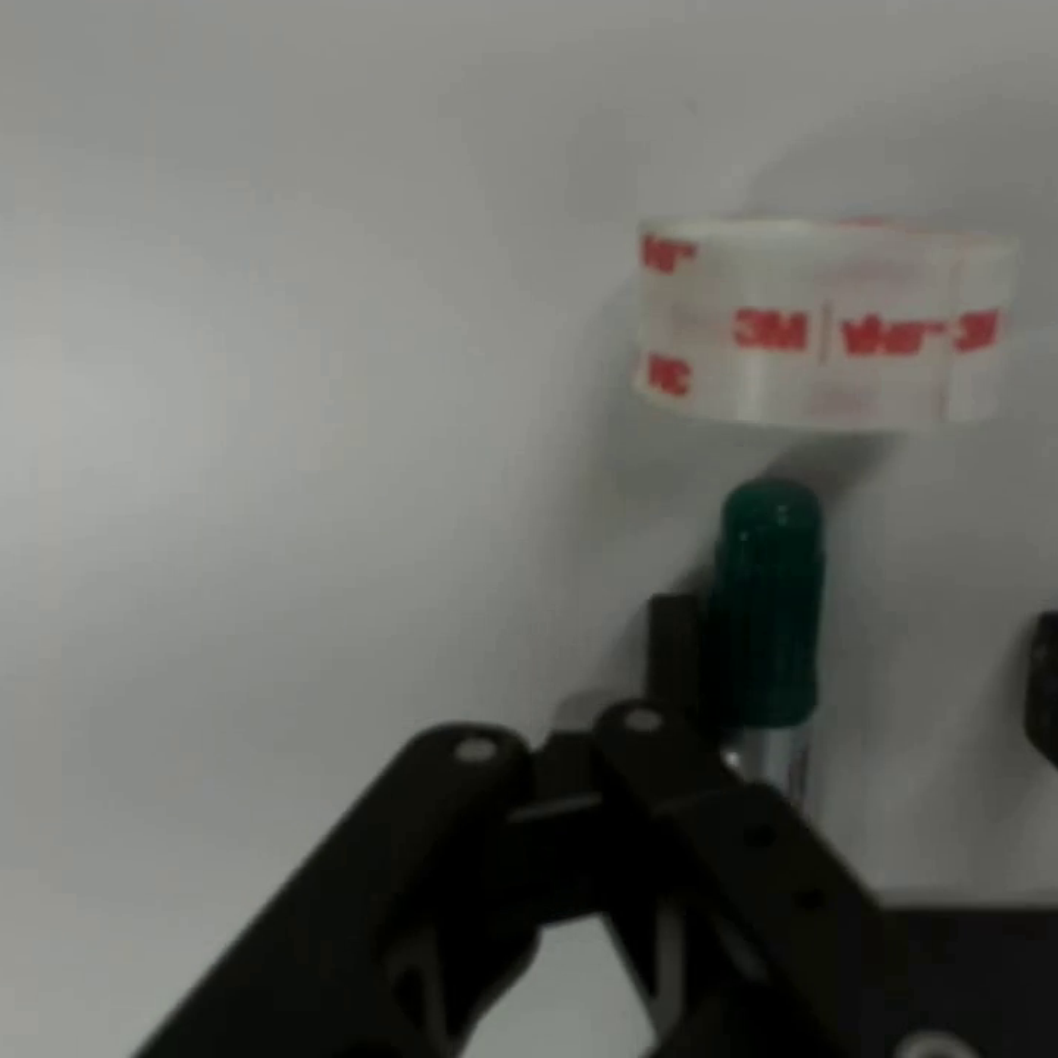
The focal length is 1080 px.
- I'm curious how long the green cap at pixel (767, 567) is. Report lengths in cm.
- 3.6 centimeters
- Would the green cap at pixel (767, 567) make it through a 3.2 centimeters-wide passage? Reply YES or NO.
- YES
